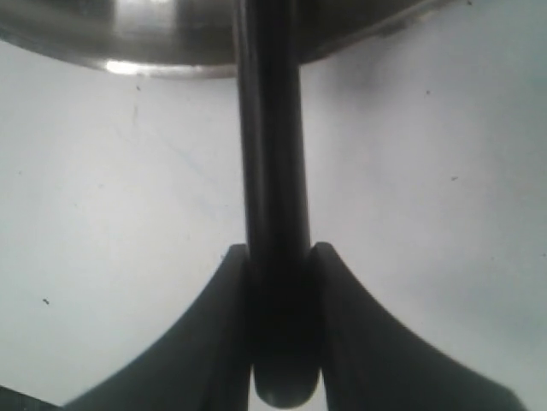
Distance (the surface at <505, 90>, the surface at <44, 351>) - 21.8 cm
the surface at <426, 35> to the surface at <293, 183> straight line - 6.0 cm
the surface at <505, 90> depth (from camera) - 12.2 cm
